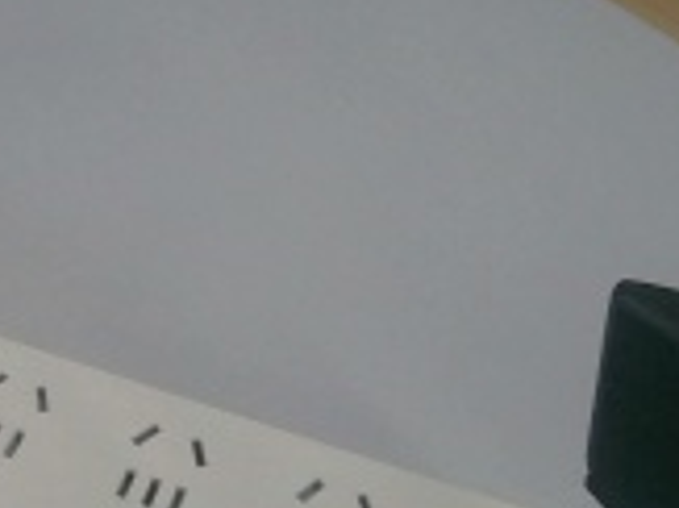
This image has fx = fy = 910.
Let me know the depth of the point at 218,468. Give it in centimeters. 21.8cm
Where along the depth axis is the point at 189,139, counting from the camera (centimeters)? 35.3cm
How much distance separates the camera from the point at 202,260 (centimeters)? 30.9cm
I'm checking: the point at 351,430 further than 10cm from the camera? yes
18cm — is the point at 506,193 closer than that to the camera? no
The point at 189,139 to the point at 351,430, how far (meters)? 0.141m
